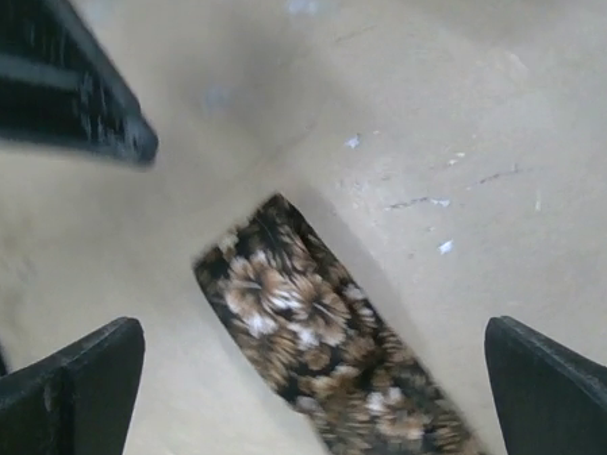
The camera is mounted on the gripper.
(1) Say the depth of pixel (475, 11).
Solution: 0.293 m.
(2) hey which is further back, pixel (39, 389) or pixel (458, 280)
Solution: Pixel (458, 280).
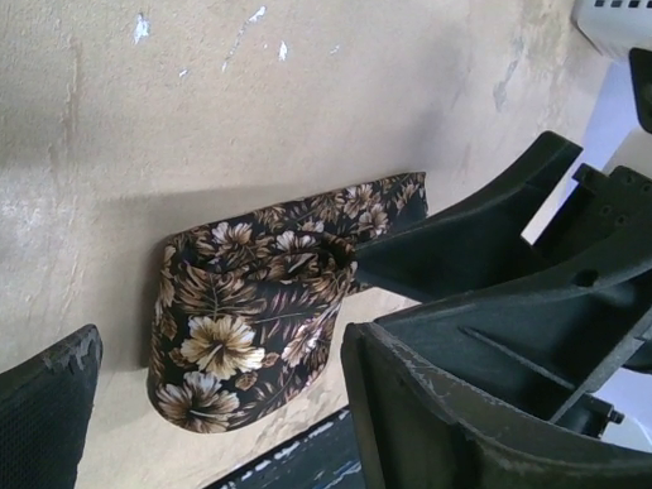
(3) Say the depth of pixel (48, 249).
Solution: 0.165 m.
(4) hey which is further back, pixel (574, 225) or pixel (466, 143)
Solution: Pixel (466, 143).
